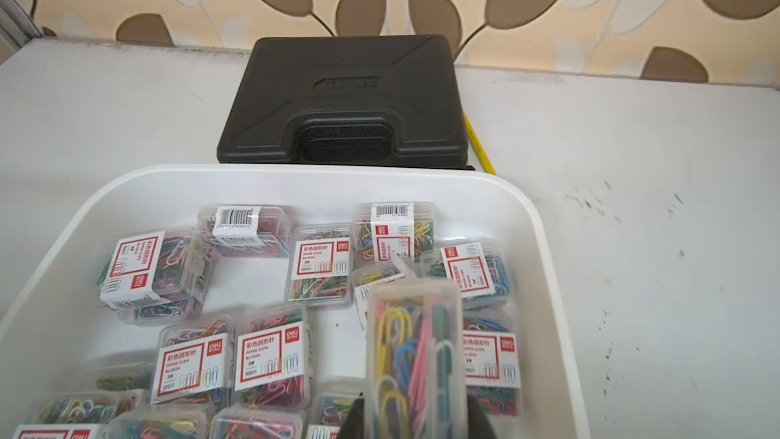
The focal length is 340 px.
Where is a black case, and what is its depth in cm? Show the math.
Location: (356, 101)
Edge pixels: (236, 96), (459, 102)
Size in pixels = √((459 - 236)² + (102 - 96)²) = 223 px
Real size ≈ 23.2 cm
Distance from the camera = focal length · real size / size in pixels = 340 · 23.2 / 223 = 35.4 cm
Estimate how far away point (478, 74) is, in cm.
47.3
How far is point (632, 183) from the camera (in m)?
0.372
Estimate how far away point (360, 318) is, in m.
0.267
